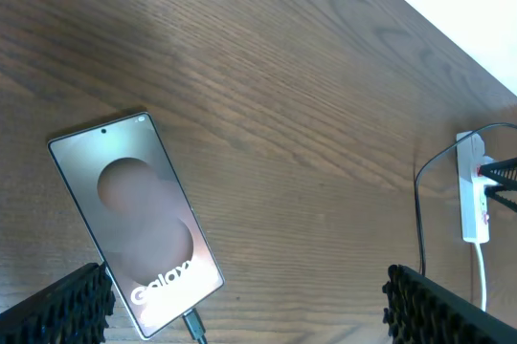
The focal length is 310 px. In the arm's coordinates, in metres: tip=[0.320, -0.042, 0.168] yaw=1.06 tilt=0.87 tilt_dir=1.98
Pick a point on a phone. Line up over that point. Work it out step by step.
Phone: at (112, 161)
Going straight down, the gripper lands at: (122, 252)
Gap right in the picture ≈ -0.014 m
Gap up in the picture ≈ 0.068 m
Picture right, in the arm's axes = (cos(yaw), sin(yaw)) = (cos(1.06), sin(1.06)) = (0.489, 0.872)
Picture up, in the arm's axes = (-sin(yaw), cos(yaw)) = (-0.872, 0.489)
Move = gap right * picture right + gap up * picture up = -0.014 * (0.489, 0.872) + 0.068 * (-0.872, 0.489) = (-0.066, 0.021) m
Target = tip + move = (0.320, -0.042) + (-0.066, 0.021) = (0.254, -0.021) m
Length of the move = sqrt((-0.066)^2 + 0.021^2) = 0.069 m
Lined up before moving (within 0.02 m)? 0.069 >= 0.02, so no
